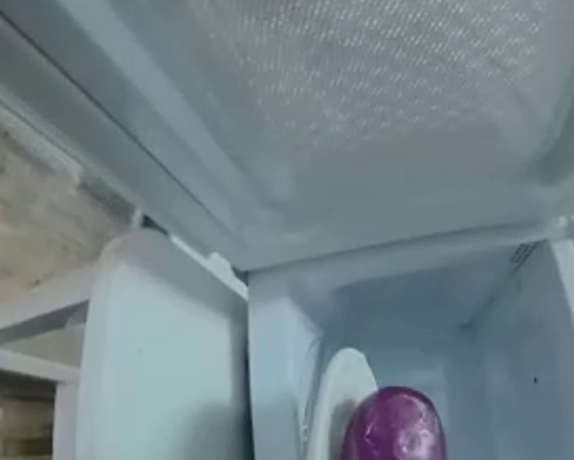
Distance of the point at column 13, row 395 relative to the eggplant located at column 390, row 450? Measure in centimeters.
52.8 cm.

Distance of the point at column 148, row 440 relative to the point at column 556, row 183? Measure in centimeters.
22.9 cm.

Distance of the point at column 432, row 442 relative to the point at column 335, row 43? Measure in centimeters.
14.6 cm.

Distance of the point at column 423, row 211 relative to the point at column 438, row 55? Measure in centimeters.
8.5 cm.

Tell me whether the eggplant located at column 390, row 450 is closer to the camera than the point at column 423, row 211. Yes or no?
Yes.

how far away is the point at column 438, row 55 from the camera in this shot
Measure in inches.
3.8 in.

